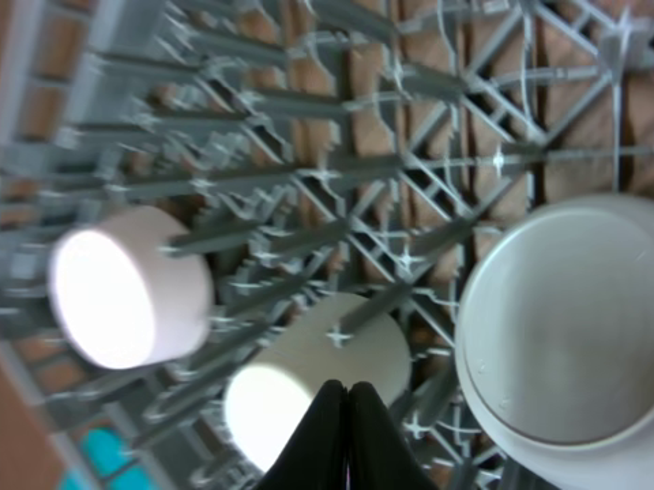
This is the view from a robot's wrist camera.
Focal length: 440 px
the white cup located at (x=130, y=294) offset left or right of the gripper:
137 millimeters left.
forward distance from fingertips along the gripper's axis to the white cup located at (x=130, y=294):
166 millimeters.
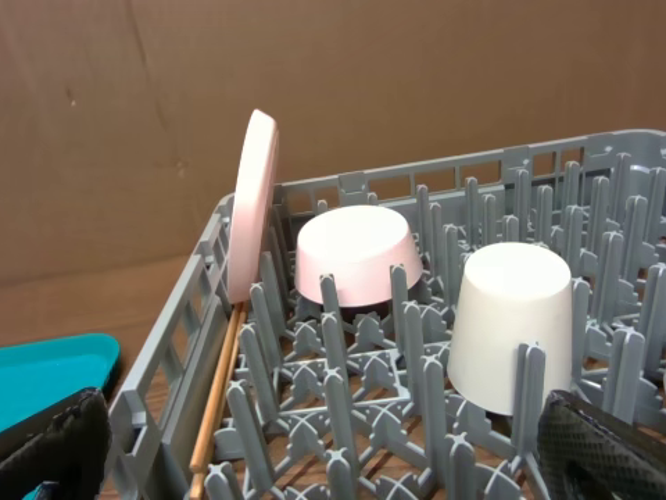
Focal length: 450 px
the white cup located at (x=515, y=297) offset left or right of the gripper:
102 millimeters right.
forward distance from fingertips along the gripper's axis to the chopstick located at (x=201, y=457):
121 millimeters.
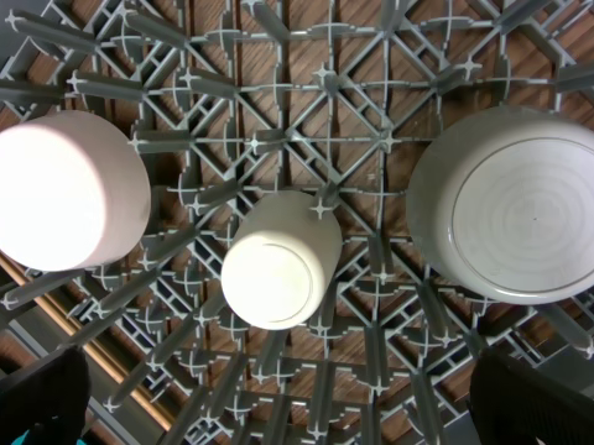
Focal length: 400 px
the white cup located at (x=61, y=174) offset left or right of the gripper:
139 millimeters left.
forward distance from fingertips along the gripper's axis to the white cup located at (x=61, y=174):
169 millimeters.
